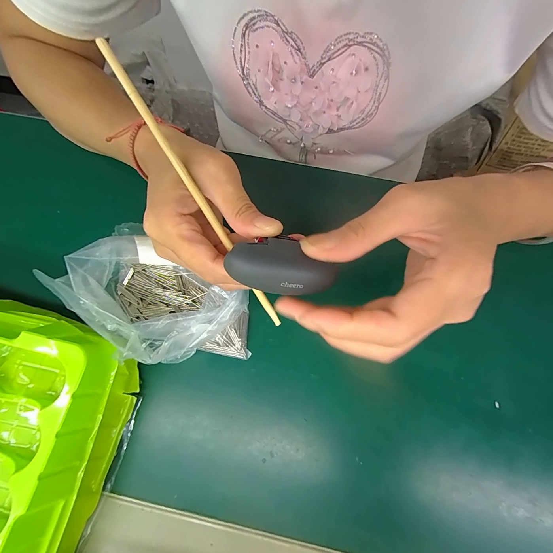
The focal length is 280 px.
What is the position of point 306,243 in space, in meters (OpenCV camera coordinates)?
(0.015, -0.017, 0.144)

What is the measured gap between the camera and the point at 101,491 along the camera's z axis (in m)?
0.186

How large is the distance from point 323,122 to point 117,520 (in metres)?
0.346

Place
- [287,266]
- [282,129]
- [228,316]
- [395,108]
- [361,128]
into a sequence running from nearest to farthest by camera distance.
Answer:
1. [287,266]
2. [228,316]
3. [395,108]
4. [361,128]
5. [282,129]

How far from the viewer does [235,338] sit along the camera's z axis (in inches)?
8.63

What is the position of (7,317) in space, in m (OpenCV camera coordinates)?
(-0.186, 0.029, 0.191)

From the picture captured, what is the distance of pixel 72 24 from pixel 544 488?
0.503m

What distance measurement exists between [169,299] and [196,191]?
0.344 feet

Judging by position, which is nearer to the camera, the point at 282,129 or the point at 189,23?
the point at 189,23

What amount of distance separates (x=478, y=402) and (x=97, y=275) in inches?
12.28

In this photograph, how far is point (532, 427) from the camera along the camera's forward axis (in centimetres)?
20.5

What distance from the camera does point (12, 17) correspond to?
0.785ft

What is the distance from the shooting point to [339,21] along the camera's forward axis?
0.185 metres

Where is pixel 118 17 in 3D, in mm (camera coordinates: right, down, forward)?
(-143, -235, 252)

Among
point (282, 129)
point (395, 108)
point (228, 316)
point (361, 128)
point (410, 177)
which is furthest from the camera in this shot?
point (410, 177)

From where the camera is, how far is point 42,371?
0.594 feet

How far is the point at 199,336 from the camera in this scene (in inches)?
7.64

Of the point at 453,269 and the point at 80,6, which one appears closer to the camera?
the point at 453,269

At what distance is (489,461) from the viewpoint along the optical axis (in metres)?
0.195

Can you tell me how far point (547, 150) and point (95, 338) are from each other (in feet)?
3.329

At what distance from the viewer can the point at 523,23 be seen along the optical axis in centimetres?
17.3

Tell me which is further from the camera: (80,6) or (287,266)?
(80,6)

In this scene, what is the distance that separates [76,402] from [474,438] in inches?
10.52
